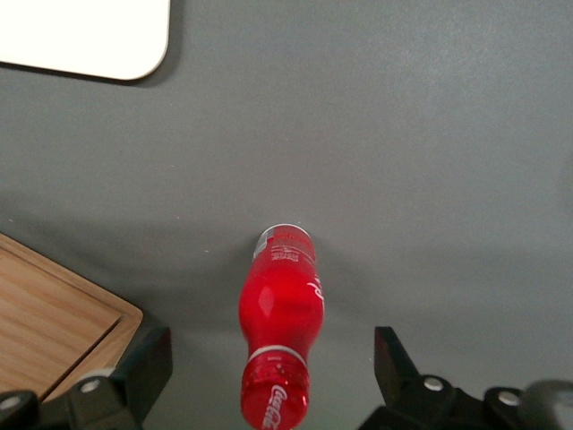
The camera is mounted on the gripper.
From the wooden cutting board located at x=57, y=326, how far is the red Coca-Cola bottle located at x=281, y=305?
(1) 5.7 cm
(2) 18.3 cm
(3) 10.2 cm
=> (2)
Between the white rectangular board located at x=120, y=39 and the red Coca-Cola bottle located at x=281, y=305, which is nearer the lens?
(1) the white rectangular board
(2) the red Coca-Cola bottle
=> (2)
